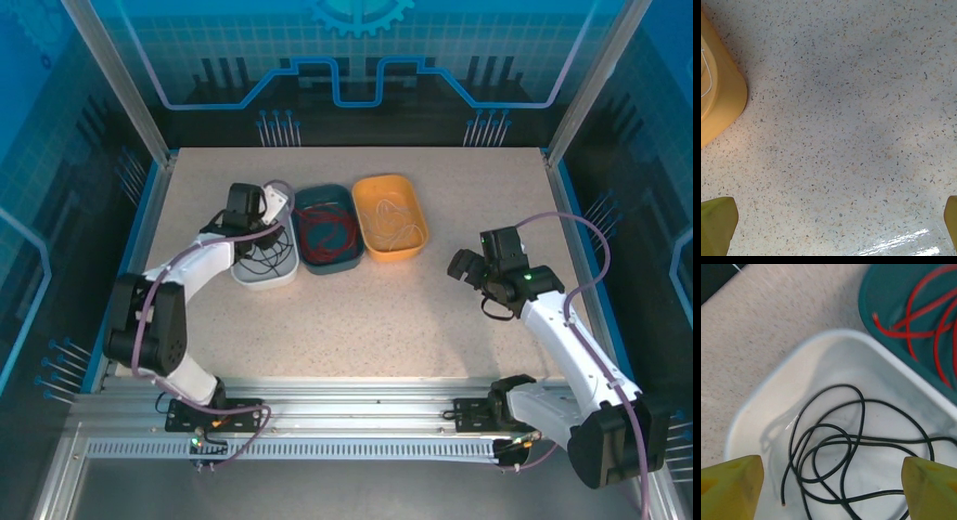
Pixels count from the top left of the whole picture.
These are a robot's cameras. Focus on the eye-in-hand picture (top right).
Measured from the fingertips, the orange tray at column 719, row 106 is 18cm away.
